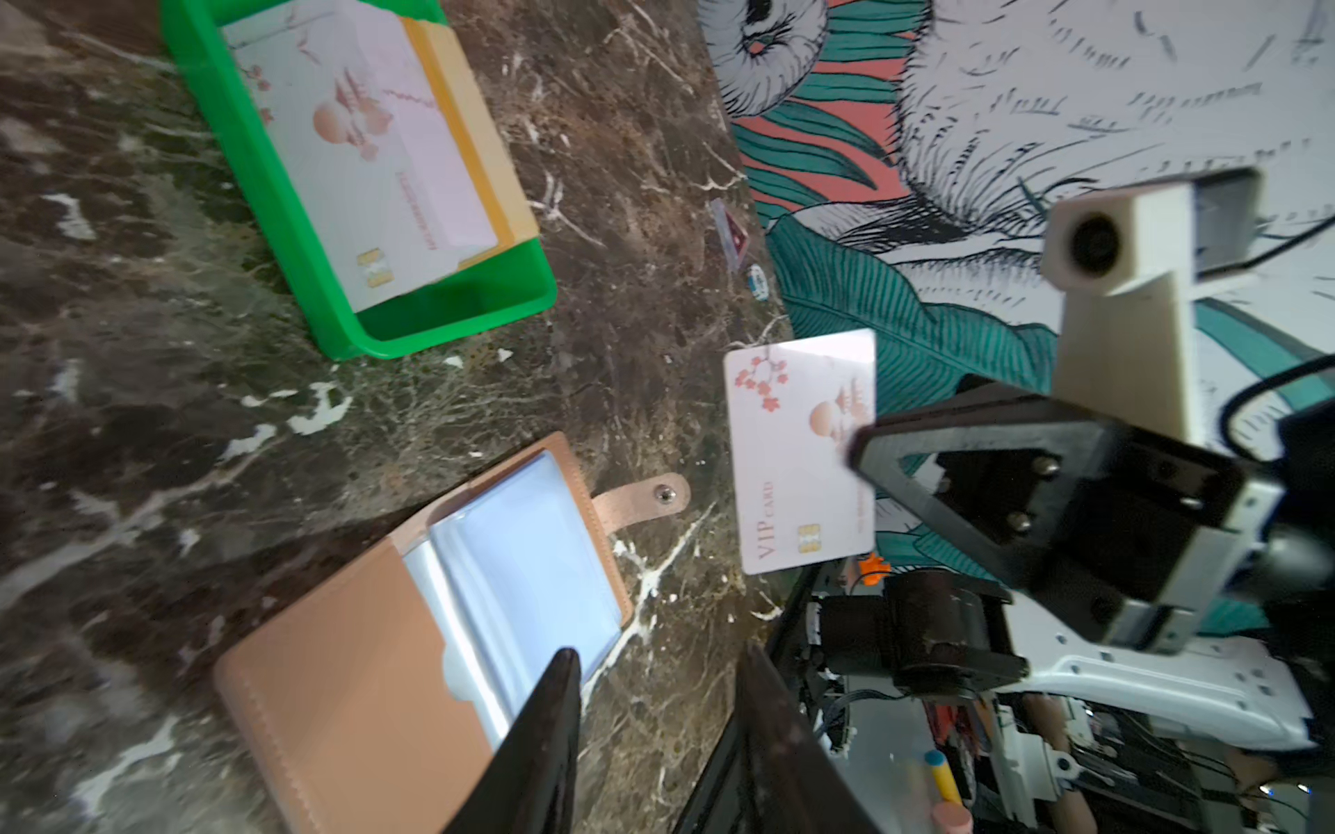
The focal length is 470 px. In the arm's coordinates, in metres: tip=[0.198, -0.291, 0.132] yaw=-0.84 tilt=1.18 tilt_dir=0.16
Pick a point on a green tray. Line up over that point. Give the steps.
Green tray: at (503, 288)
Where the gripper would land: (400, 659)
Offset right in the image ≈ 0.017 m
Offset up in the image ≈ 0.146 m
Image right, in the arm's axes = (cos(yaw), sin(yaw)) = (cos(-0.84), sin(-0.84)) = (0.667, -0.745)
Image up, in the arm's axes = (-sin(yaw), cos(yaw)) = (0.745, 0.667)
Move = offset right × image right + offset up × image up = 0.017 × (0.667, -0.745) + 0.146 × (0.745, 0.667) = (0.120, 0.085) m
New position = tip + move = (0.198, -0.291) + (0.120, 0.085) = (0.318, -0.206) m
Length of the move = √(0.120² + 0.085²) = 0.147 m
Lined up to begin with (within 0.02 m)? 0.147 ≥ 0.02, so no
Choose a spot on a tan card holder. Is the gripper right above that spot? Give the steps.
Tan card holder: at (373, 754)
Where the gripper would land: (400, 659)
Offset right in the image ≈ -0.005 m
Offset up in the image ≈ -0.022 m
Image right, in the arm's axes = (cos(yaw), sin(yaw)) = (cos(-0.84), sin(-0.84)) = (0.667, -0.745)
Image up, in the arm's axes = (-sin(yaw), cos(yaw)) = (0.745, 0.667)
Move = offset right × image right + offset up × image up = -0.005 × (0.667, -0.745) + (-0.022) × (0.745, 0.667) = (-0.020, -0.011) m
New position = tip + move = (0.198, -0.291) + (-0.020, -0.011) = (0.178, -0.302) m
Length of the move = √((-0.020)² + (-0.011)²) = 0.023 m
Lined up (within 0.02 m)? 0.023 ≥ 0.02, so no
